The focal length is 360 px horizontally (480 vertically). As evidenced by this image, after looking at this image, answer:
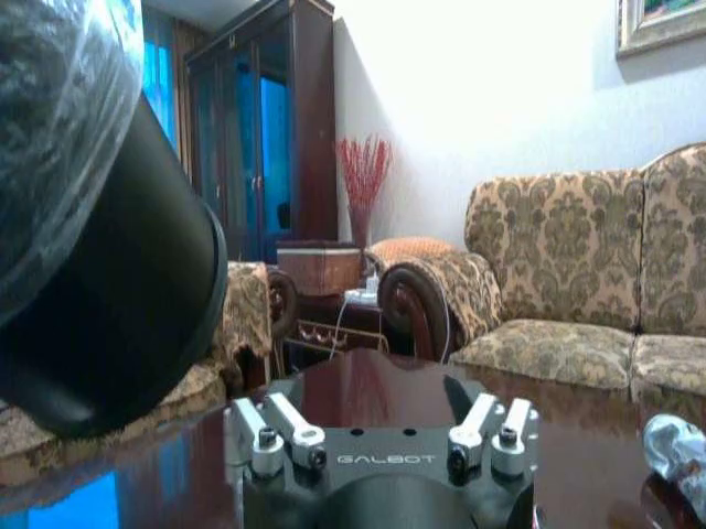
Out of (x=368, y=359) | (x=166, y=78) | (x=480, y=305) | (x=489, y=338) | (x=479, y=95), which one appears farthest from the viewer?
(x=166, y=78)

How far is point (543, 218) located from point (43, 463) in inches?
72.11

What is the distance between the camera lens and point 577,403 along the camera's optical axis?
0.641 m

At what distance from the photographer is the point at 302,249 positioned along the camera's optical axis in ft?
6.341

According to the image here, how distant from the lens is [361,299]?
5.613 ft

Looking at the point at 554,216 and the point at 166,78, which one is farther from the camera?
the point at 166,78

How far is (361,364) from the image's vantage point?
0.899 metres

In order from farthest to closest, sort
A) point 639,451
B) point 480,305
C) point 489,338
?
point 480,305, point 489,338, point 639,451

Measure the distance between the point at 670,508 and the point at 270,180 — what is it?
2650 millimetres

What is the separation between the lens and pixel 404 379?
0.798 meters

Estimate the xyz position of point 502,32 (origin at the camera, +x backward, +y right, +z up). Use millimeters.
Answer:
(-2012, 825, 1015)

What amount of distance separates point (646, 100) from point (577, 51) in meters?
0.367

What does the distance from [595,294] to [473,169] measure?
0.904 meters

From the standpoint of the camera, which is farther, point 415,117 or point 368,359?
point 415,117

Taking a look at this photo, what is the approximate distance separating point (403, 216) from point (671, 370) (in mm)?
1694

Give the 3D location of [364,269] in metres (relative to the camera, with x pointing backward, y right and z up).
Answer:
(-2.082, 0.045, 0.008)

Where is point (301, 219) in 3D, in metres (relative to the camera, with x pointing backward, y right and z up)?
(-2.589, -0.398, 0.279)

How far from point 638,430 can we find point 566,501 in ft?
0.794

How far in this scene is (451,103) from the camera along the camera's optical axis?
7.277 ft

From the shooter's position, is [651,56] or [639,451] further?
[651,56]

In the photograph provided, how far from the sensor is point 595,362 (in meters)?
1.050

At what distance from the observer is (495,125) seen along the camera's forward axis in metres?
2.060

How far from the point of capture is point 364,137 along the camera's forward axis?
2.640m
